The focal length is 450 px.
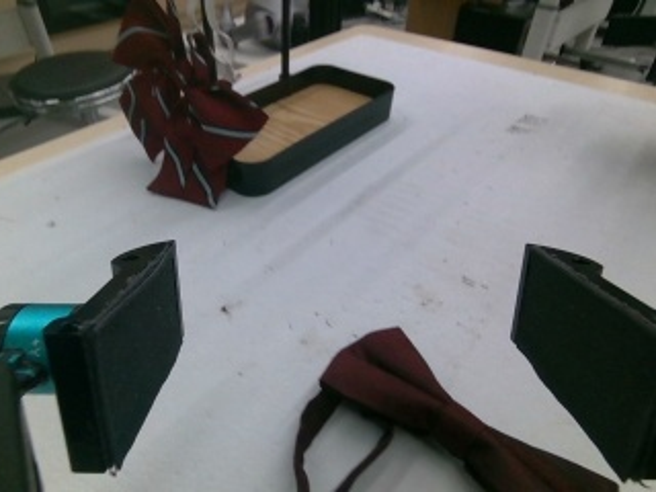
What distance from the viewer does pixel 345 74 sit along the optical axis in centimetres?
45.9

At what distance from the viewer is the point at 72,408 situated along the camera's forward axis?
0.211ft

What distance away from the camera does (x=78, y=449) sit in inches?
2.59

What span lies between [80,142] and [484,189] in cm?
37.9

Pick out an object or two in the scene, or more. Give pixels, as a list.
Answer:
- bow tie (441, 425)

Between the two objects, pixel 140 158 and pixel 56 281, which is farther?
pixel 140 158

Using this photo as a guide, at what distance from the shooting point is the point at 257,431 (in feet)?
0.652

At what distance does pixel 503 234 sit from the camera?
312 mm

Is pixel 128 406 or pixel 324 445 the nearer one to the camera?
pixel 128 406

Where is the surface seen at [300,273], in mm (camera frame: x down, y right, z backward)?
(17, -18, -275)

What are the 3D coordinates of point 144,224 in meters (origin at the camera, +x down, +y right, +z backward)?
(-0.015, -0.129, -0.305)

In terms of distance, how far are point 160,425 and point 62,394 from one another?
15.2cm

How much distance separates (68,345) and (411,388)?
0.520ft

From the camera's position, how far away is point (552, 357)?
3.50 inches

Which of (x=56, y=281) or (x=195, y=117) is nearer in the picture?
(x=56, y=281)

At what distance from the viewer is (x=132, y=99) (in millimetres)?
354

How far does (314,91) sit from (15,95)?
96.3 cm

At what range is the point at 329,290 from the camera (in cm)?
26.6
